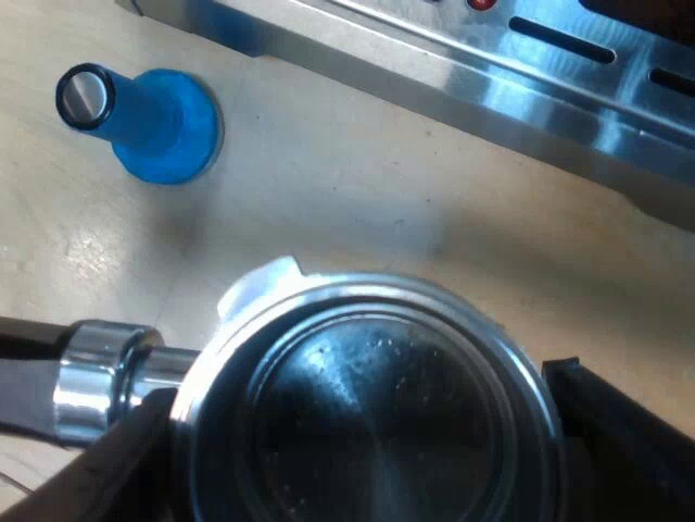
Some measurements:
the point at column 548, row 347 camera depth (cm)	27.3
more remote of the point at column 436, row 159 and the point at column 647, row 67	point at column 436, row 159
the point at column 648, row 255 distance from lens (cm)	26.4
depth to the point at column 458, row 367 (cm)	10.8
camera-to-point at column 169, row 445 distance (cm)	9.7
